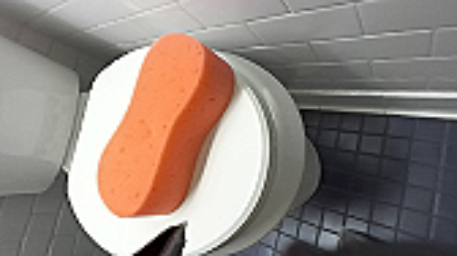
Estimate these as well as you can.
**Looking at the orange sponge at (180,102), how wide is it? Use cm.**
10.9 cm.

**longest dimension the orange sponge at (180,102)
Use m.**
0.215 m.

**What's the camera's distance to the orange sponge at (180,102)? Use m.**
0.263 m.

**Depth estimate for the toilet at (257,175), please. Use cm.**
25.7 cm.

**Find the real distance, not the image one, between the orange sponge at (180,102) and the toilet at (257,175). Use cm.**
11.6 cm.

